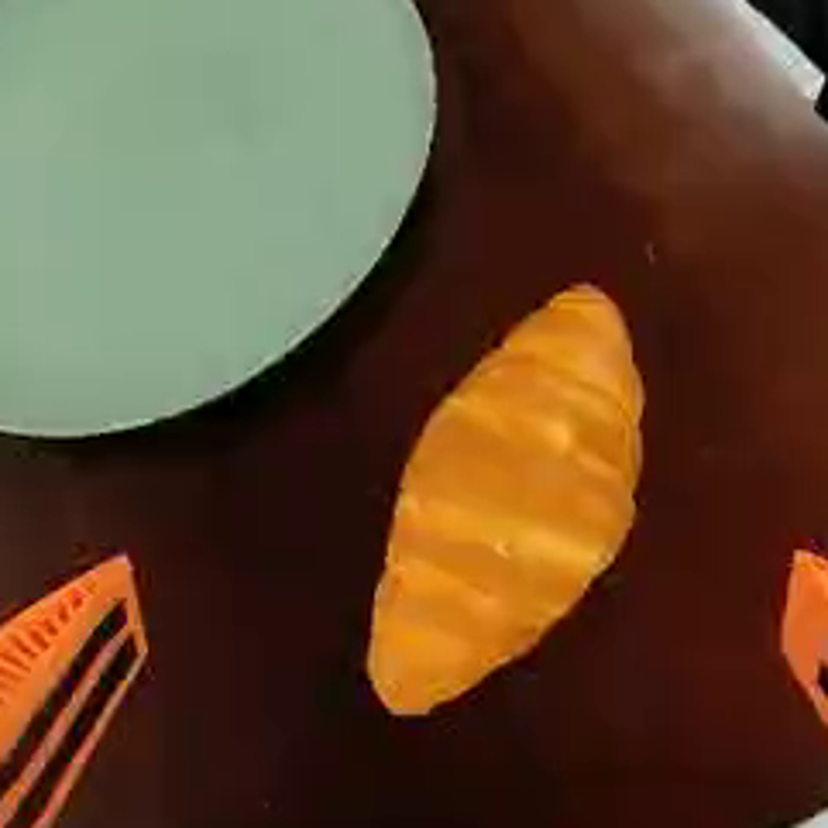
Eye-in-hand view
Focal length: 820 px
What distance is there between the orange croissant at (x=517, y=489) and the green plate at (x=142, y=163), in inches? 8.9in
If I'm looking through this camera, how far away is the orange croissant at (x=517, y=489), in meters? 0.228m
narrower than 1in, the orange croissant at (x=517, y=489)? Nope
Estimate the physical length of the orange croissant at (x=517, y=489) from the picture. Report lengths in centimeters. 11.2cm
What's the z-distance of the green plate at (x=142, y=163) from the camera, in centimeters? 34.3cm
